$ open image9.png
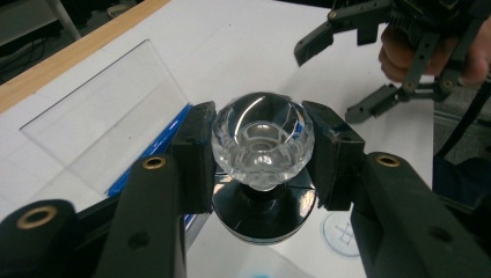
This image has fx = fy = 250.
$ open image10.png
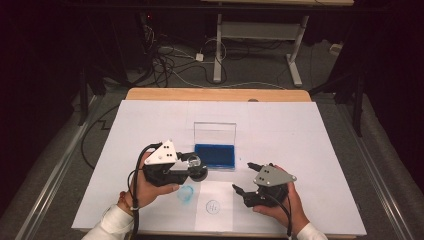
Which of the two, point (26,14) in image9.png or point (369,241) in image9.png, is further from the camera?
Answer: point (26,14) in image9.png
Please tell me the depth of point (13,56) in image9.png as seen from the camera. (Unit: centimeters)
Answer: 148.8
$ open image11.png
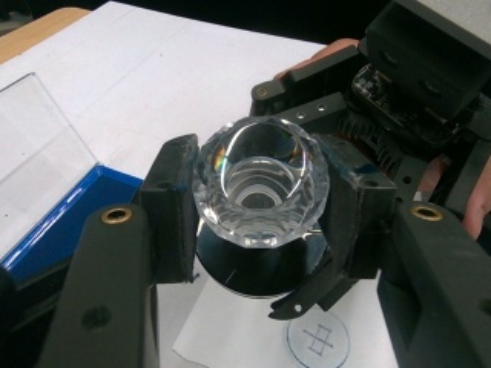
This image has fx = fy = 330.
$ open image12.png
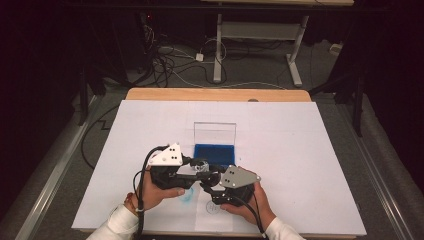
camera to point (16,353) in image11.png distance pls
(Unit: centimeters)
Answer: 6.0
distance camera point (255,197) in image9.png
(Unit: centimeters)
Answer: 10.6
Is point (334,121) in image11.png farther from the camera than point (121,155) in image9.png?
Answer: no
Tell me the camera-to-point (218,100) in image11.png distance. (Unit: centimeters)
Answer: 38.1
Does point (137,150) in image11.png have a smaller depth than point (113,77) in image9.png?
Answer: no
